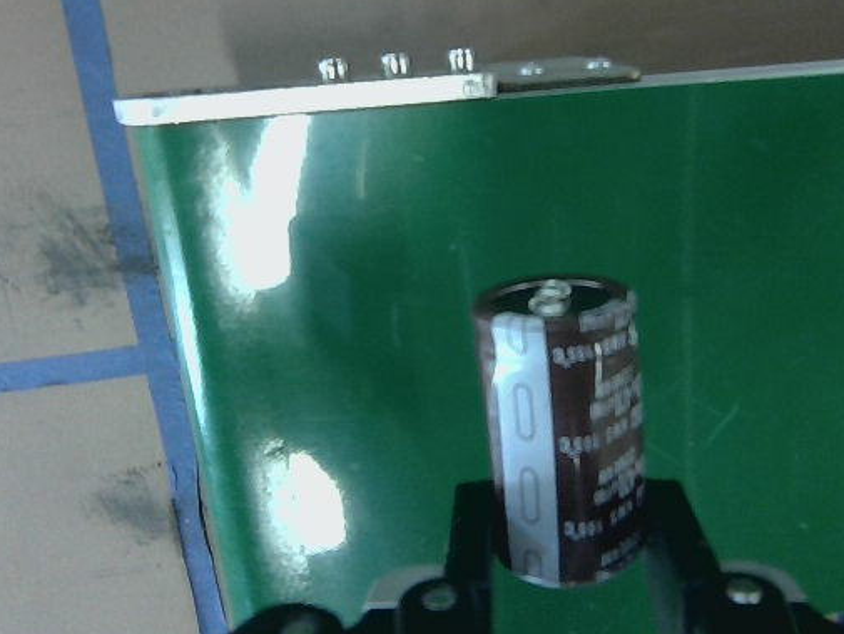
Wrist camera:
Prompt: how big is the capacitor lengthwise
Report lengths in cm.
Response: 5.7

Prompt: What's the actual width across the capacitor, in cm?
Response: 2.8

Prompt: Depth of the capacitor from the viewer, in cm?
Response: 13.1

